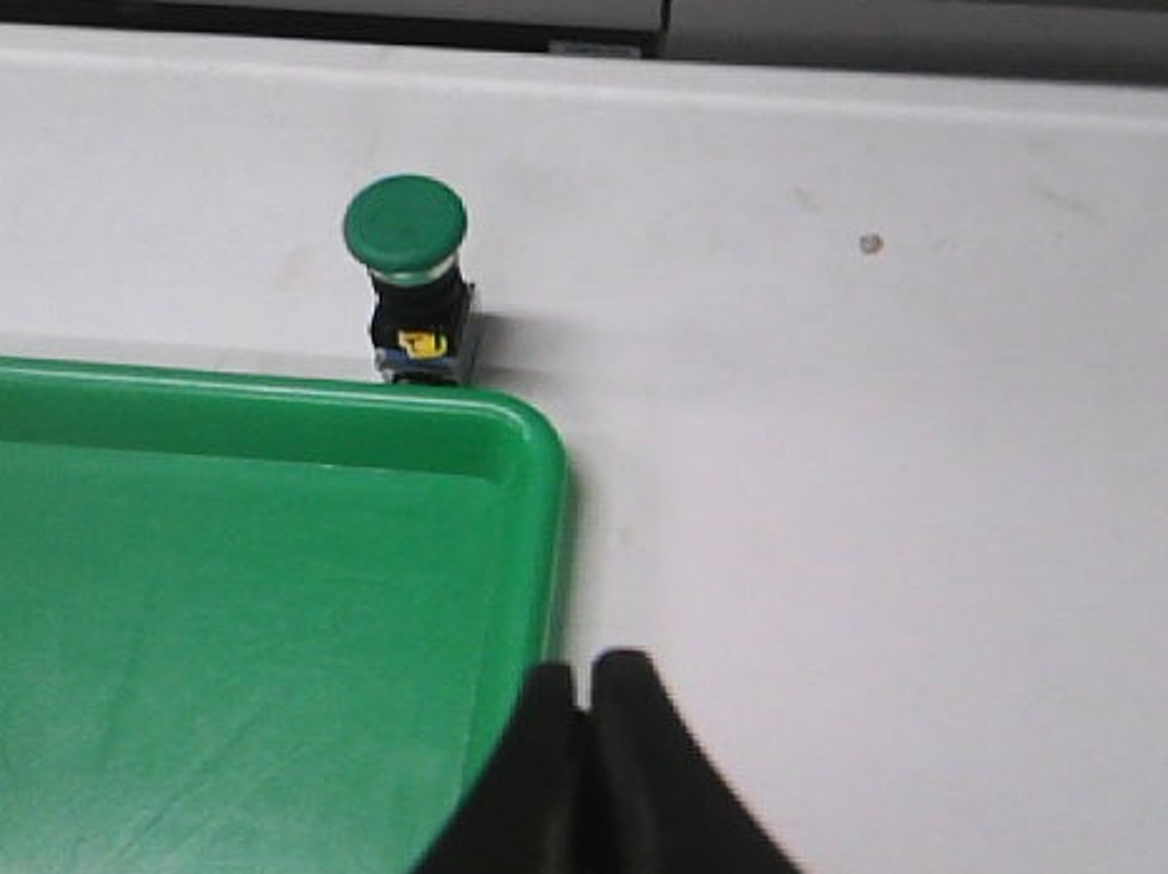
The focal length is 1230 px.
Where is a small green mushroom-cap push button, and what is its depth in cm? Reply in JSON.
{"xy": [403, 219], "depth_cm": 37.8}
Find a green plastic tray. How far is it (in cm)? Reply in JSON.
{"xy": [159, 656], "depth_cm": 38.4}
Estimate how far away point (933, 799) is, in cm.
35.9
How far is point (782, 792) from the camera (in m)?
0.36
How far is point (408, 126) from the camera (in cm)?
50.5
